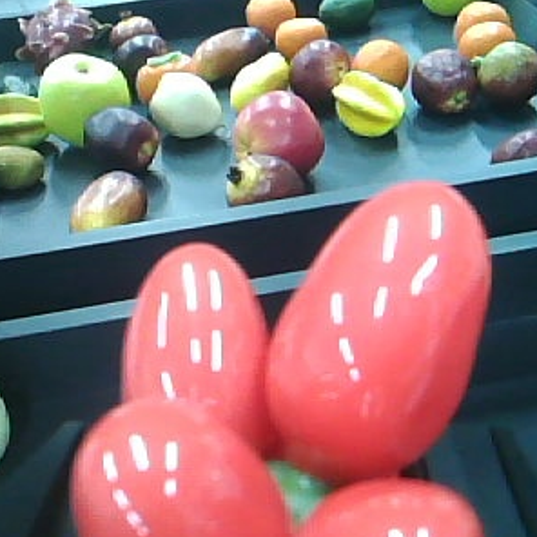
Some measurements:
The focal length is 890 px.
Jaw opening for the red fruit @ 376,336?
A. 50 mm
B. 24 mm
B. 24 mm
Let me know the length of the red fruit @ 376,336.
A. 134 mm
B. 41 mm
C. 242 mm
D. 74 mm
B. 41 mm
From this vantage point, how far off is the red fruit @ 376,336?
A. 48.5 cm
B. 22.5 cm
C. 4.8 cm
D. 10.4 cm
D. 10.4 cm
